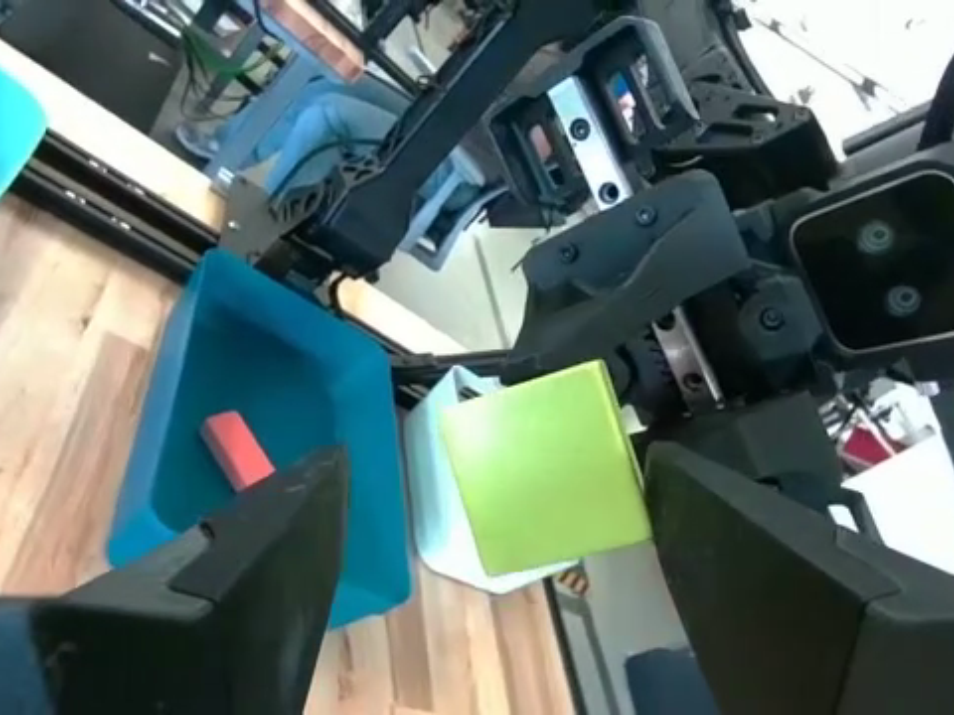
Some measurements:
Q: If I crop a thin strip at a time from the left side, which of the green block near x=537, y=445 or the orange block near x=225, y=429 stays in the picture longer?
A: The green block.
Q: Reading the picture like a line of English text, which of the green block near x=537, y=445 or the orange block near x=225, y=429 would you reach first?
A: The orange block.
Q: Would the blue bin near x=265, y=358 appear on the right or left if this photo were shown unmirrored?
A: Left.
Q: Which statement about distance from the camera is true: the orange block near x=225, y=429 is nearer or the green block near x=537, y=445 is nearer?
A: The green block is nearer.
